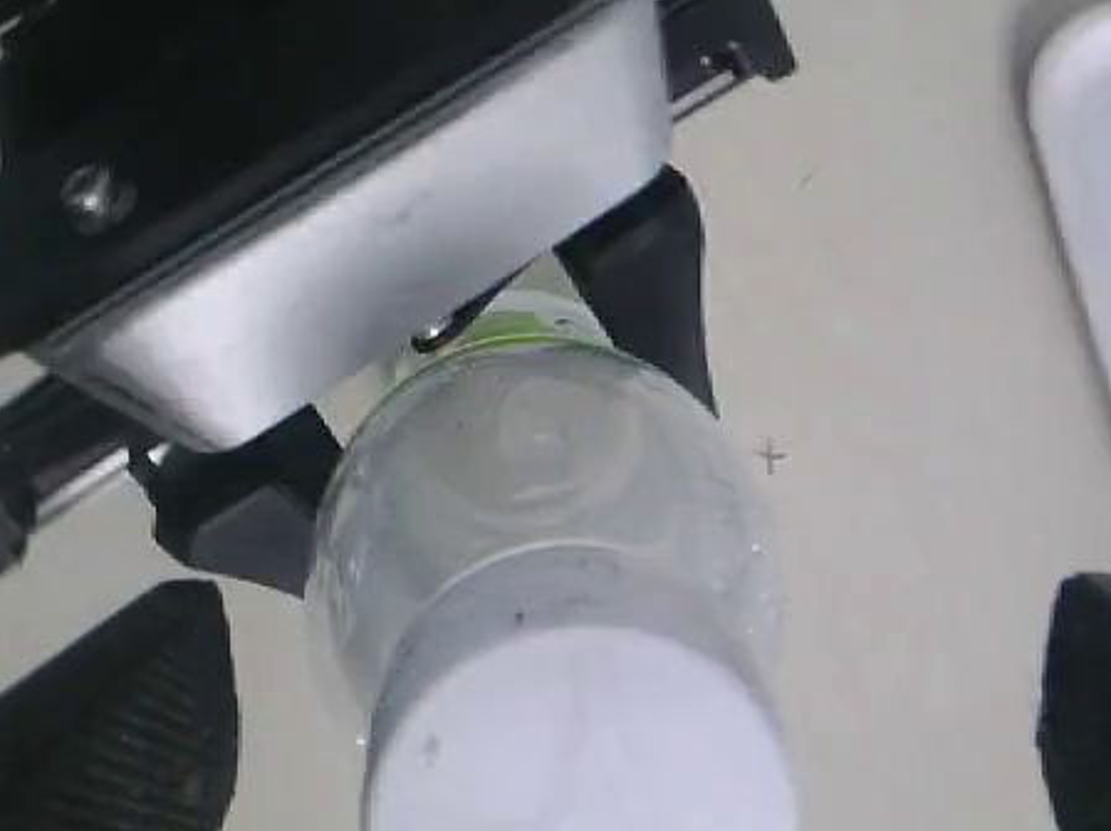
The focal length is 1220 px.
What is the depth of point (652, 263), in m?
0.21
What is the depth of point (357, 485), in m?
0.17
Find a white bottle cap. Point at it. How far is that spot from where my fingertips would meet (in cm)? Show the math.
Where the fingertips would meet: pixel (646, 671), depth ≈ 12.0 cm
White bottle cap: pixel (580, 802), depth ≈ 11.1 cm
Ahead = object depth - fingertip depth = 11.1 - 12.0 = -0.9 cm
Right of the fingertips ≈ -0.6 cm
Down from the fingertips ≈ 0.9 cm
Total distance = √(ahead² + right² + down²) = √((-0.9)² + (-0.6)² + 0.9²) = 1.4 cm
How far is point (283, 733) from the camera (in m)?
0.33
